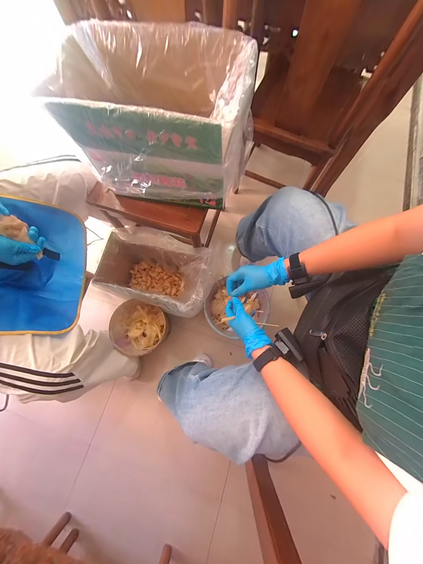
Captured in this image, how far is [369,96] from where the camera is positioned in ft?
1.791

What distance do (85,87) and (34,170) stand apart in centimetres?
25.0

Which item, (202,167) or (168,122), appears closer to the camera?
(168,122)

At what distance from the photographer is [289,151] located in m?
0.721

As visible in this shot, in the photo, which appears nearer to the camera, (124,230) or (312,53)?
(312,53)

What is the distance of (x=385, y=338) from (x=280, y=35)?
74.3 centimetres

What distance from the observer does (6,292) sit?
20.00 inches

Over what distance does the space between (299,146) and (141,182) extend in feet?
1.859

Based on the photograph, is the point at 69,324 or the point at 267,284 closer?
the point at 267,284

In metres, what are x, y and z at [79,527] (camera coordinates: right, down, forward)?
(-0.480, 0.896, 0.708)

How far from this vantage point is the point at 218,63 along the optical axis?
17.17 inches

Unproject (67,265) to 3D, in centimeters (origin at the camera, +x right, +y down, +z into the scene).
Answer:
(-49.8, -5.8, 67.0)

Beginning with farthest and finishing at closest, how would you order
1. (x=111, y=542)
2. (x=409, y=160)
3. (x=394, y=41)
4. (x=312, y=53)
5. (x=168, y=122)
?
(x=409, y=160)
(x=111, y=542)
(x=312, y=53)
(x=394, y=41)
(x=168, y=122)

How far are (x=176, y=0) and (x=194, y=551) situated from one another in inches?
62.44

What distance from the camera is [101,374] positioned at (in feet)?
1.930

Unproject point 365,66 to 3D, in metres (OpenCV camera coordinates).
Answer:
(0.431, -0.607, 0.545)

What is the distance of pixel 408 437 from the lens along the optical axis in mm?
186

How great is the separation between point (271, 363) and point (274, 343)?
41 mm

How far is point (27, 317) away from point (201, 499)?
0.866 m

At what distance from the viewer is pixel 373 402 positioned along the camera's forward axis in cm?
22.7

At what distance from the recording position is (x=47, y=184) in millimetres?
542

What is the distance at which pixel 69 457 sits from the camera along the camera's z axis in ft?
2.546

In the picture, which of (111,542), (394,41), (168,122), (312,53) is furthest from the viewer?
(111,542)
